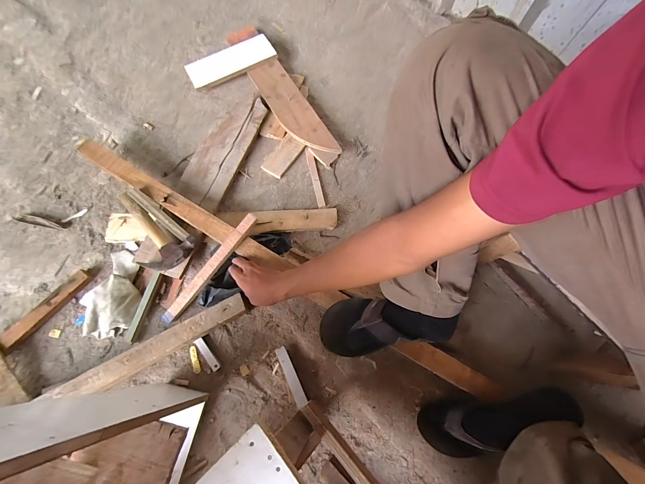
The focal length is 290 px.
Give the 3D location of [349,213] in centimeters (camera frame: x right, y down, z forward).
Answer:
(7.0, -7.3, 74.1)

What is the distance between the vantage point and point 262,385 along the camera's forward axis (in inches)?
24.78

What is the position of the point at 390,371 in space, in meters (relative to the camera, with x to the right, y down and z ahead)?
(0.143, 0.274, 0.610)

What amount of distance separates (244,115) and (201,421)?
0.757 m

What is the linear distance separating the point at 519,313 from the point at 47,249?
44.94 inches

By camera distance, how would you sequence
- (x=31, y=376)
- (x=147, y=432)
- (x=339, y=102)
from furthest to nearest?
(x=339, y=102)
(x=31, y=376)
(x=147, y=432)

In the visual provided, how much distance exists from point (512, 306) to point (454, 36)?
0.621m

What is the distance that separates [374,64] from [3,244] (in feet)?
3.688

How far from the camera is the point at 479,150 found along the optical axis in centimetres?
29.5

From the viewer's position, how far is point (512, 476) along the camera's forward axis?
0.412 m

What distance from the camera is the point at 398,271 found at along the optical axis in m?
0.383

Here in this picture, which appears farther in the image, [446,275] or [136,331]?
[136,331]

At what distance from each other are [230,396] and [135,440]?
225mm

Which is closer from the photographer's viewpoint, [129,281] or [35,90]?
[129,281]

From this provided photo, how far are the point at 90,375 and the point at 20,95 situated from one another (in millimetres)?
875

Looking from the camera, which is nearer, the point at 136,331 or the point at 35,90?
the point at 136,331

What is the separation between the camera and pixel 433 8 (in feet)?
3.161

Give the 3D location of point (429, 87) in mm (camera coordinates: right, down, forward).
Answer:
(106, -153, 286)

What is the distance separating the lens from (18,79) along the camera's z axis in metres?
0.876

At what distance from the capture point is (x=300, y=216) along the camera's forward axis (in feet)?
2.344

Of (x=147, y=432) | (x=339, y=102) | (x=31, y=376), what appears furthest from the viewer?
(x=339, y=102)

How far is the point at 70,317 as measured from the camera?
67.0cm

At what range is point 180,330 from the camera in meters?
0.605
